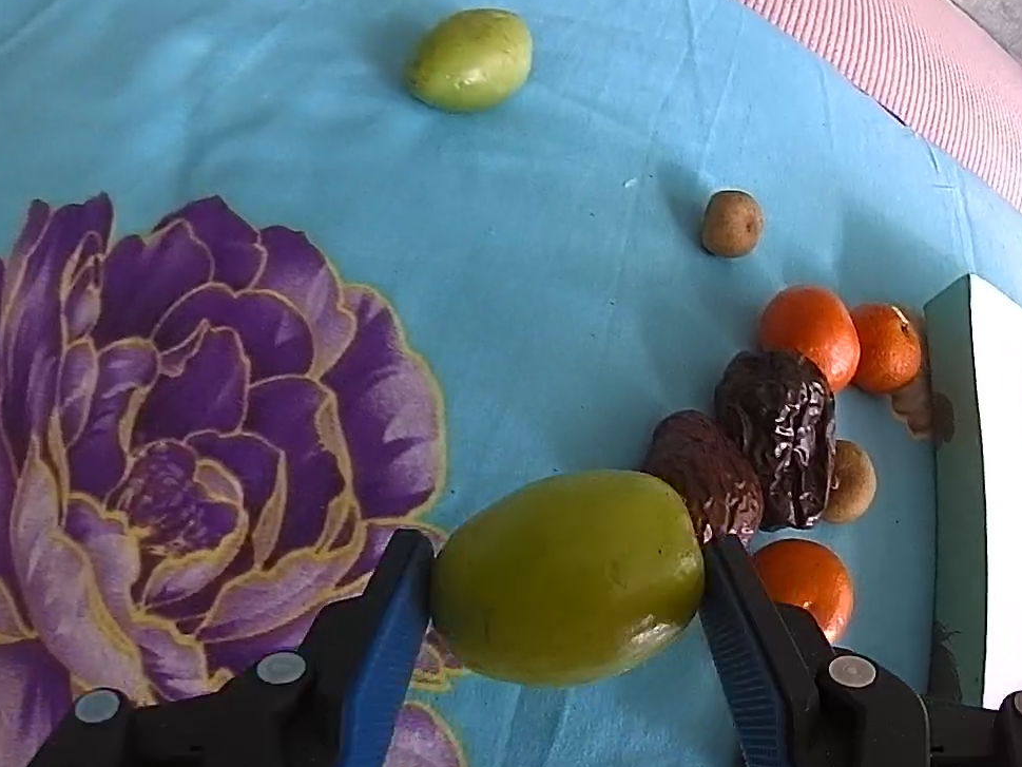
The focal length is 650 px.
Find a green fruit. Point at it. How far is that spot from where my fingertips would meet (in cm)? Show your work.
Where the fingertips would meet: at (557, 543), depth: about 13.1 cm
Green fruit: at (579, 576), depth: about 10.1 cm
Forward = object depth - fingertip depth = 10.1 - 13.1 = -3.0 cm
Right of the fingertips: about 0.4 cm
Down from the fingertips: about -0.2 cm
Straight-line distance = sqrt(forward^2 + right^2 + down^2) = sqrt((-3.0)^2 + 0.4^2 + (-0.2)^2) = 3.0 cm
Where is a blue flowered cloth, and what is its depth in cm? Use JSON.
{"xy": [111, 300], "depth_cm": 14.4}
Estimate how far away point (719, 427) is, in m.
0.180
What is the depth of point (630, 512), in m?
0.108
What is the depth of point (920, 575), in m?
0.208
